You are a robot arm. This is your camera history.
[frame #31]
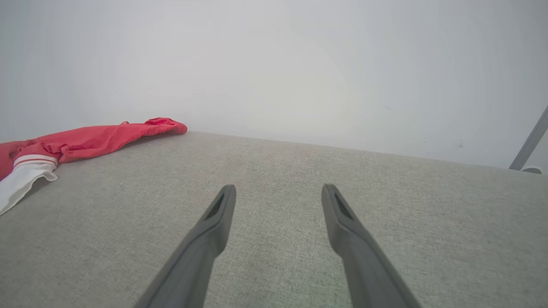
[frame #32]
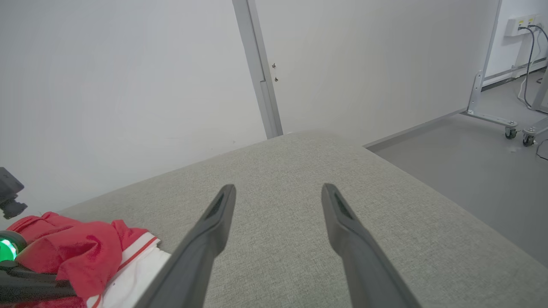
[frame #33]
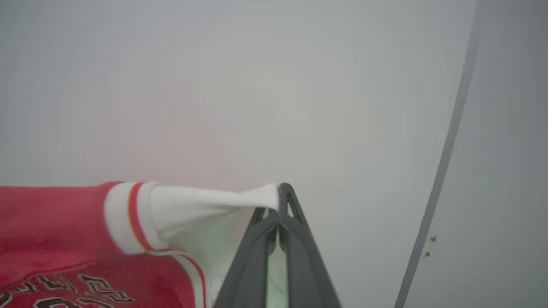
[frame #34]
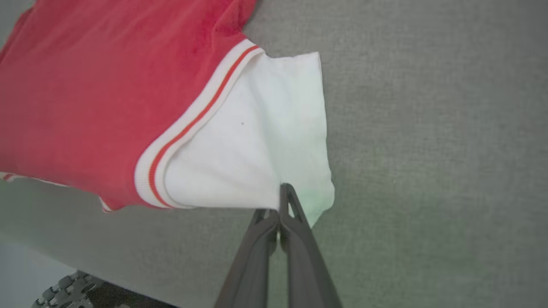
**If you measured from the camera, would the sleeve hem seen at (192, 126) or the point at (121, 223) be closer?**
The sleeve hem seen at (192, 126).

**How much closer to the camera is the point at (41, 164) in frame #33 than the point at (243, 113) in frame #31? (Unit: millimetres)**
233 millimetres.

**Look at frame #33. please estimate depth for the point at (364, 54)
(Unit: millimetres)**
Approx. 269 millimetres.

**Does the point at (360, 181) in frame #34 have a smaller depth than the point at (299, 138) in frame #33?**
Yes.

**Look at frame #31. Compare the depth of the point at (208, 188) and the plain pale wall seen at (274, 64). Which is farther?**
The plain pale wall seen at (274, 64).

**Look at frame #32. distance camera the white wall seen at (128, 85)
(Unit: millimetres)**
Approx. 479 millimetres.

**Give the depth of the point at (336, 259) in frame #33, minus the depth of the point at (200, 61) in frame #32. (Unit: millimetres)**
-161 millimetres.

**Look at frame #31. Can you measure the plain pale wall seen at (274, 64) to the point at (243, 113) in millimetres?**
Approx. 137 millimetres.

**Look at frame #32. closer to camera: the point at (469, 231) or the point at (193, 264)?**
The point at (193, 264).

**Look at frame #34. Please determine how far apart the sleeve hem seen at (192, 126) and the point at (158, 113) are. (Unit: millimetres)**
Approx. 57 millimetres.

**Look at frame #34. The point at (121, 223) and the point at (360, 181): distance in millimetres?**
Approx. 224 millimetres.

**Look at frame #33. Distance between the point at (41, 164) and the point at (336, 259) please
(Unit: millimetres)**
Approx. 460 millimetres.

